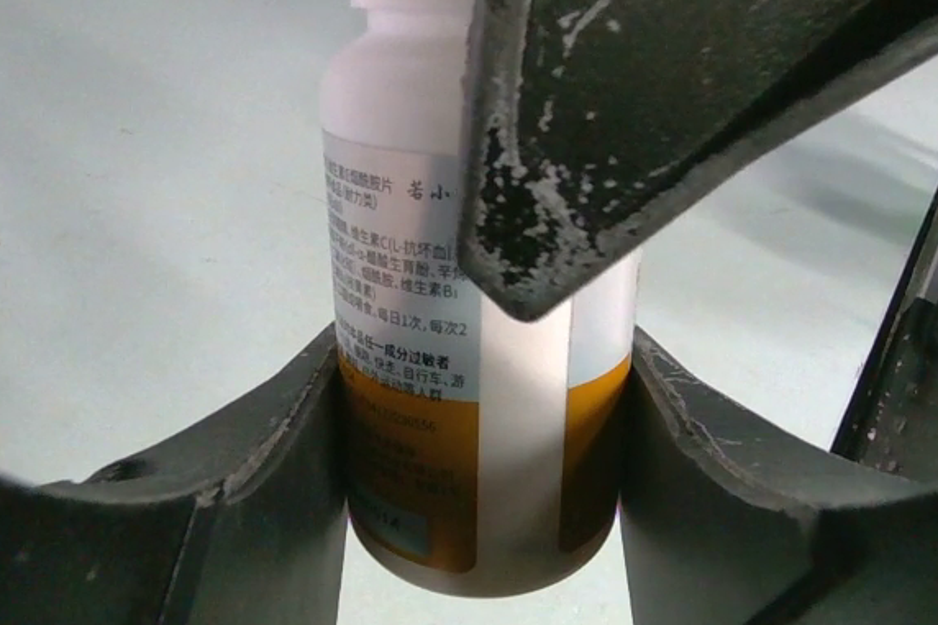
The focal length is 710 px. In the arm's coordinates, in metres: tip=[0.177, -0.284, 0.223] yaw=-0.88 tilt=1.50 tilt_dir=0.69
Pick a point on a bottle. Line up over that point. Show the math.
Bottle: at (479, 392)
Going straight down, the gripper lands at: (494, 340)
Error right in the image ≈ -0.002 m
Error up in the image ≈ -0.029 m
Image right, in the arm's axes = (cos(yaw), sin(yaw)) = (cos(-0.88), sin(-0.88)) = (0.637, -0.771)
Image up, in the arm's axes = (-sin(yaw), cos(yaw)) = (0.771, 0.637)
Move = error right × image right + error up × image up = -0.002 × (0.637, -0.771) + (-0.029) × (0.771, 0.637) = (-0.024, -0.017) m
New position = tip + move = (0.177, -0.284) + (-0.024, -0.017) = (0.153, -0.301) m
Length of the move = √((-0.024)² + (-0.017)²) = 0.029 m
Already lined up (within 0.02 m)? 0.029 ≥ 0.02, so no
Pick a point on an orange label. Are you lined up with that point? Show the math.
Orange label: at (412, 433)
Going straight down, the gripper lands at: (494, 340)
Error right in the image ≈ -0.013 m
Error up in the image ≈ -0.032 m
Image right, in the arm's axes = (cos(yaw), sin(yaw)) = (cos(-0.88), sin(-0.88)) = (0.637, -0.771)
Image up, in the arm's axes = (-sin(yaw), cos(yaw)) = (0.771, 0.637)
Move = error right × image right + error up × image up = -0.013 × (0.637, -0.771) + (-0.032) × (0.771, 0.637) = (-0.033, -0.010) m
New position = tip + move = (0.177, -0.284) + (-0.033, -0.010) = (0.144, -0.294) m
Length of the move = √((-0.033)² + (-0.010)²) = 0.034 m
Lined up (within 0.02 m)? 0.034 ≥ 0.02, so no
